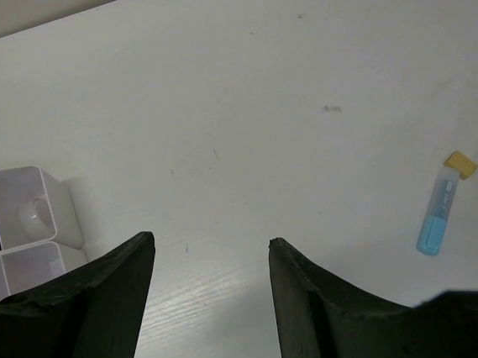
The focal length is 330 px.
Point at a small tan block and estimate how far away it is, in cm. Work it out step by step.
Pixel: (456, 161)
Edge pixels: (450, 156), (471, 173)
Apparent size = sqrt((471 - 450)^2 + (173 - 156)^2) = 27 px
Actual size ≈ 3.2 cm
Distance from the camera = focal length * actual size / apparent size = 330 * 3.2 / 27 = 39.1 cm
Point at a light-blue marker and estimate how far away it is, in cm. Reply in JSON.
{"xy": [434, 226], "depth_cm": 39.5}
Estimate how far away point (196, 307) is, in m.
0.395
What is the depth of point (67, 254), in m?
0.365
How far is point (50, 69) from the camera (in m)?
0.497
